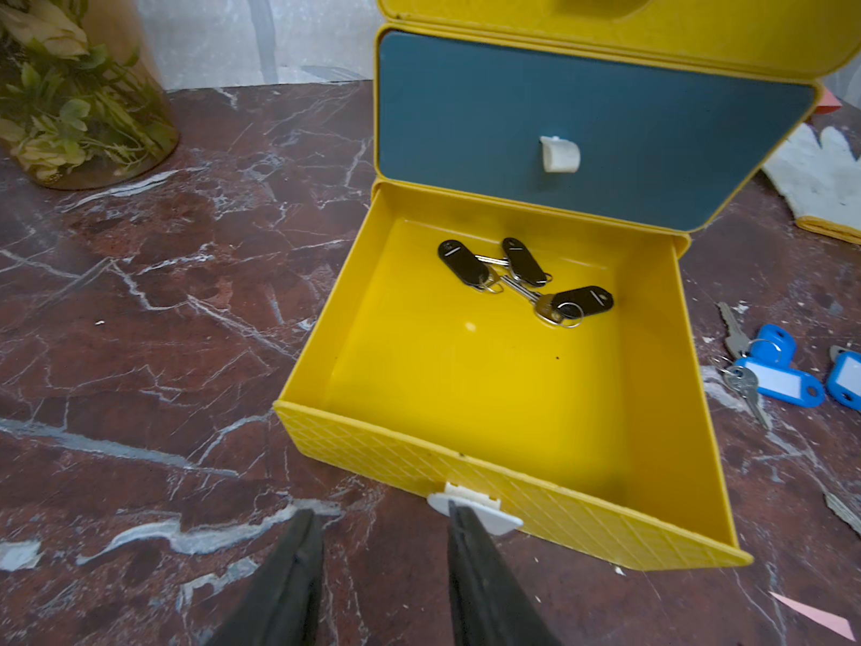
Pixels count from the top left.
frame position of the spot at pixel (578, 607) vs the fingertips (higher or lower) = lower
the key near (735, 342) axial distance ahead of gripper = 6.3 inches
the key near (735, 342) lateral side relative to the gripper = right
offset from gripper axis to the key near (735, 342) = right: 9.9 inches, down: 1.6 inches
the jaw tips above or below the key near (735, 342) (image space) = below
